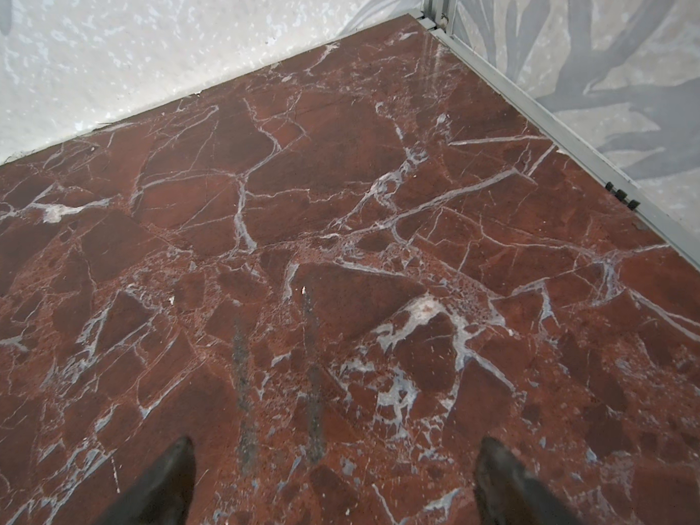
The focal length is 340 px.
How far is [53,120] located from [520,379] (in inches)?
20.43

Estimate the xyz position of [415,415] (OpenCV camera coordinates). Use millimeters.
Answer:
(38, 85, 210)

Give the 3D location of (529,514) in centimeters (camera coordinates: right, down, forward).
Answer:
(3.5, 4.6, 7.1)

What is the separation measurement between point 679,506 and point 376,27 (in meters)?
0.47

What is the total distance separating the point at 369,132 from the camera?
0.33 meters

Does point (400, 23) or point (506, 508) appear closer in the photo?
point (506, 508)

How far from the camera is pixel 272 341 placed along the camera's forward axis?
0.776ft

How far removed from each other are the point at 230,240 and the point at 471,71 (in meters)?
0.29

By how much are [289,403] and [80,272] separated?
21.0cm

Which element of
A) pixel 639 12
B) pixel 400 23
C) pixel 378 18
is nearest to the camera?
pixel 639 12

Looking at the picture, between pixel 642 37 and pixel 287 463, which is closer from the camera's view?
pixel 287 463

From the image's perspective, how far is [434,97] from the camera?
347 mm

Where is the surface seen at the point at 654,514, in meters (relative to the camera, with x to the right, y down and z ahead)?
(0.152, 0.117, 0.182)

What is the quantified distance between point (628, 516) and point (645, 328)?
0.10 metres

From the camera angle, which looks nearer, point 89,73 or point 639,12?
point 639,12

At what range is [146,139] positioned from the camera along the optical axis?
1.141 ft

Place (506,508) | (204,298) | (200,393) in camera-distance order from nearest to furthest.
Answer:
(506,508), (200,393), (204,298)

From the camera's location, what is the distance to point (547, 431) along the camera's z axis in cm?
20.2

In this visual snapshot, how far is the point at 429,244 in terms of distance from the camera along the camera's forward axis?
265mm

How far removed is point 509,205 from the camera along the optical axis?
0.28m

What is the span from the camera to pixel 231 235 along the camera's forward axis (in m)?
0.28

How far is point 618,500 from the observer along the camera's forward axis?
0.19 meters

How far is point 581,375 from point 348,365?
13.9cm
